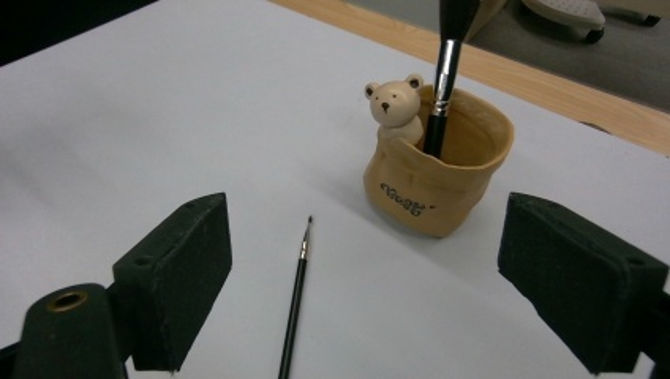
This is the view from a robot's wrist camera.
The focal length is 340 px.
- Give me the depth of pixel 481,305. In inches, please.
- 8.4 inches
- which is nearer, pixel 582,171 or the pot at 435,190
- the pot at 435,190
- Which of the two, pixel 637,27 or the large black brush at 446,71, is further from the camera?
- pixel 637,27
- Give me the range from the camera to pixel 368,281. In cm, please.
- 22.5 centimeters
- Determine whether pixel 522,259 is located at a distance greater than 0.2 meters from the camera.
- no
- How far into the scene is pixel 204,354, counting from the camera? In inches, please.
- 7.9 inches
